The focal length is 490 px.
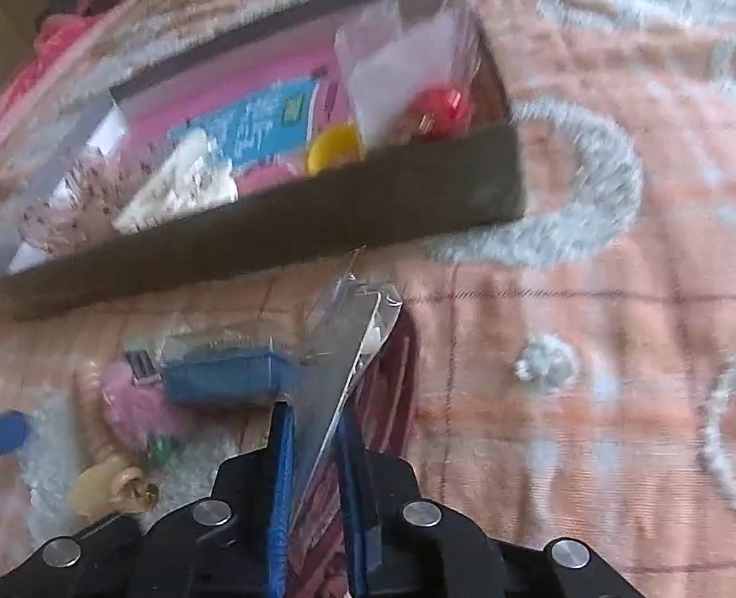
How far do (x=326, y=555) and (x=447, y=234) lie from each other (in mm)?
118

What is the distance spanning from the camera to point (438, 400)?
5.74 inches

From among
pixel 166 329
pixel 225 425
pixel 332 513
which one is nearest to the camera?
pixel 332 513

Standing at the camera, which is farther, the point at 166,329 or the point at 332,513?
the point at 166,329

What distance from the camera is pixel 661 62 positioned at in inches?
7.61

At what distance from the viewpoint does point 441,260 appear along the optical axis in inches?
6.81

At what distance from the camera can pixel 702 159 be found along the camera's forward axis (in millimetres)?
155

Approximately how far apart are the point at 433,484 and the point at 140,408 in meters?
0.101

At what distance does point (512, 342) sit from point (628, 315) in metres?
0.039

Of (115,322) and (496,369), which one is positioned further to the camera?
(115,322)

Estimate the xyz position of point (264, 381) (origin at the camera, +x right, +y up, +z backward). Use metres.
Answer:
(-0.032, -0.026, -0.147)

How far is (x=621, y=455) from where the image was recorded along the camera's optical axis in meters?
0.116

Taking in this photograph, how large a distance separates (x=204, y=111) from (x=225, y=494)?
0.305 m

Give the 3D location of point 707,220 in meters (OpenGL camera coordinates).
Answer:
(0.124, 0.028, -0.142)

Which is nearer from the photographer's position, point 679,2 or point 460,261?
point 460,261

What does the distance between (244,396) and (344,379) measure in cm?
3.9

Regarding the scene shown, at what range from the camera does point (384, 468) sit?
3.58 inches

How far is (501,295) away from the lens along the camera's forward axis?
0.156 m

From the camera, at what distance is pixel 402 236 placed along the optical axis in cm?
18.3

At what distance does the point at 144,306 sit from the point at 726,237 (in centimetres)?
24.7

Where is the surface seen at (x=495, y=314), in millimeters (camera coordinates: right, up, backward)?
(41, -5, -153)

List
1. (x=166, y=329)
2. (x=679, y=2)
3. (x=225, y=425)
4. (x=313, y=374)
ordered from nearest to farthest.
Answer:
(x=313, y=374) → (x=225, y=425) → (x=166, y=329) → (x=679, y=2)

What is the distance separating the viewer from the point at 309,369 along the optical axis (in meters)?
0.147
